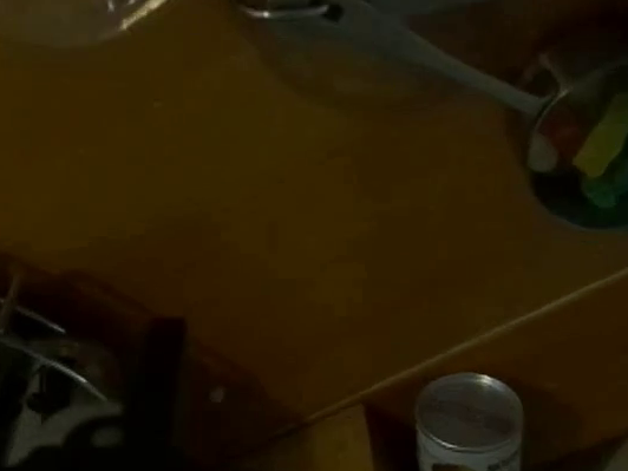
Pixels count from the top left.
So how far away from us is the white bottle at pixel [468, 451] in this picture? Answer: Looks like 32 cm.
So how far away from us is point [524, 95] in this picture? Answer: Looks like 26 cm.
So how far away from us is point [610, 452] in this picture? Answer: Looks like 39 cm.
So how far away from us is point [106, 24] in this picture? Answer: Looks like 26 cm.
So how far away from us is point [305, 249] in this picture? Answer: Looks like 31 cm.
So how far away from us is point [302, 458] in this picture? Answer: Looks like 35 cm.
